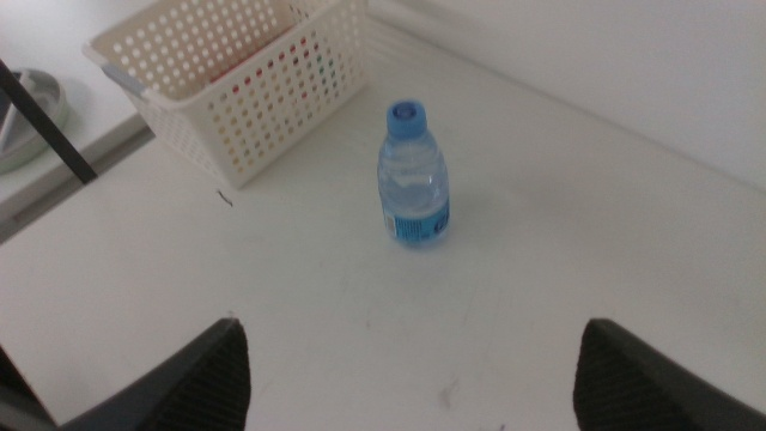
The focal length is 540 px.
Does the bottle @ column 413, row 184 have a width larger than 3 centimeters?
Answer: yes
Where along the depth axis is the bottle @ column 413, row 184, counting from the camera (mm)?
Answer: ~461 millimeters
